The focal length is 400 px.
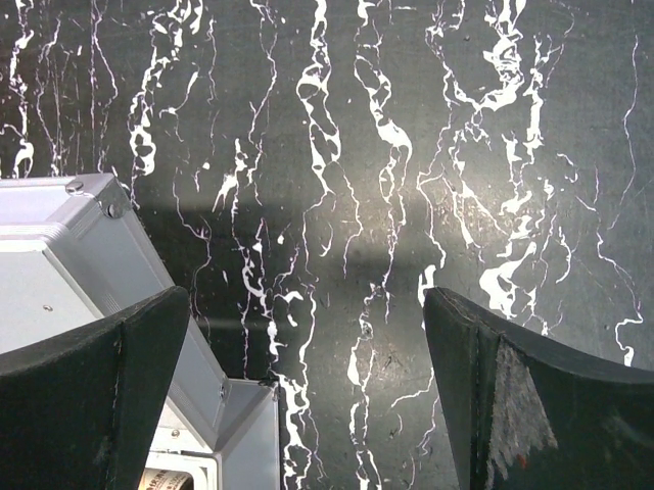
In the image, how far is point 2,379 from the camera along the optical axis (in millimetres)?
62

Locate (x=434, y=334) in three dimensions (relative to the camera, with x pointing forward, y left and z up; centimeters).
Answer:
(13.6, -3.6, -2.9)

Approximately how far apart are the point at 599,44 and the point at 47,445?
1.185ft

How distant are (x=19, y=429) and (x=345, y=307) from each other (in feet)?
0.887

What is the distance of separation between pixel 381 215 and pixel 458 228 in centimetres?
5.9

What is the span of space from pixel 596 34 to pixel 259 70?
0.248 m

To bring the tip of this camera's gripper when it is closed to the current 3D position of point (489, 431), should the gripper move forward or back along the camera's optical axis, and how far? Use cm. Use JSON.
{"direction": "back", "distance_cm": 5.5}

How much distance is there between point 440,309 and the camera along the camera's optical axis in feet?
0.425

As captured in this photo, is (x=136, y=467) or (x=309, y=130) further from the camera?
(x=309, y=130)

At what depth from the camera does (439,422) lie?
316mm

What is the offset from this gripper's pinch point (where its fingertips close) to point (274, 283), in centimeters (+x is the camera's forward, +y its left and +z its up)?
(18.8, 3.7, -1.2)

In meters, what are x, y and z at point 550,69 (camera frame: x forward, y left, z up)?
(0.283, -0.159, 0.128)

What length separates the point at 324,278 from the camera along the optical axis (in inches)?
12.90

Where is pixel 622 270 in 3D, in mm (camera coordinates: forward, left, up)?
(282, -210, -15)

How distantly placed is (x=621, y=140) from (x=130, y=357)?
327 millimetres

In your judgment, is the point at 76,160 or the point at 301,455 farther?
the point at 76,160

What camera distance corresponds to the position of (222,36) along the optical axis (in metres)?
0.332

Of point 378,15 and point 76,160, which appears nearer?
point 378,15

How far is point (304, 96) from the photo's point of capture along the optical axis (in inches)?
12.64

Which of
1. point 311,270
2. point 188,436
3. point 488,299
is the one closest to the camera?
point 188,436

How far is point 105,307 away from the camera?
15.4 centimetres

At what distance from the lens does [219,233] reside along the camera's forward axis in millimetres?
344

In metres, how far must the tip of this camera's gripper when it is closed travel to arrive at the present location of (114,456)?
0.077

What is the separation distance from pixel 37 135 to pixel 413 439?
0.434 meters

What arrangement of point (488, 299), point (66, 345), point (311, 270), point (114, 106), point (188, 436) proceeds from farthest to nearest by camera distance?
point (114, 106)
point (311, 270)
point (488, 299)
point (188, 436)
point (66, 345)

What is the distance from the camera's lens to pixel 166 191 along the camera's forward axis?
0.352 m

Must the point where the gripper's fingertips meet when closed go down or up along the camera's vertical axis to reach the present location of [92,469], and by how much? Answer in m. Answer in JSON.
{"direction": "down", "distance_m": 0.030}
